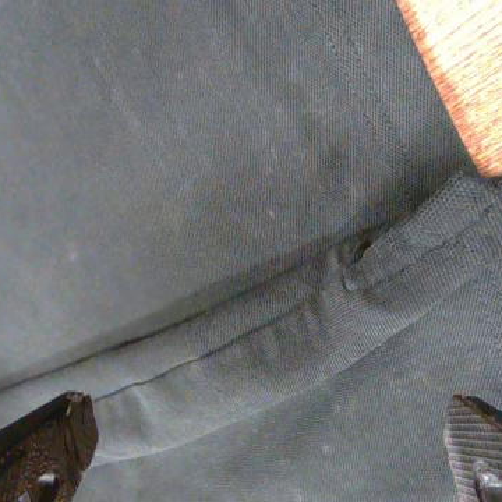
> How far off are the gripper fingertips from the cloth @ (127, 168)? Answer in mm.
The cloth @ (127, 168) is 120 mm away.
